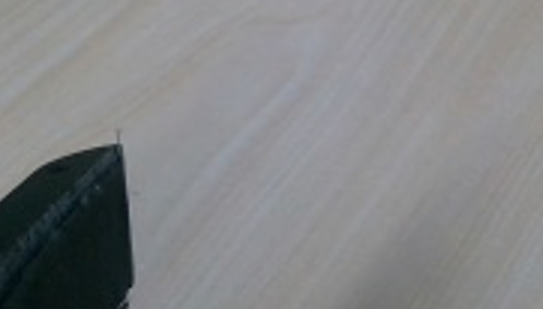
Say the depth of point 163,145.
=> 19.4 centimetres
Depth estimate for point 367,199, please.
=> 18.4 centimetres
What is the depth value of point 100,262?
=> 8.7 centimetres
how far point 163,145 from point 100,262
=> 10.9 centimetres
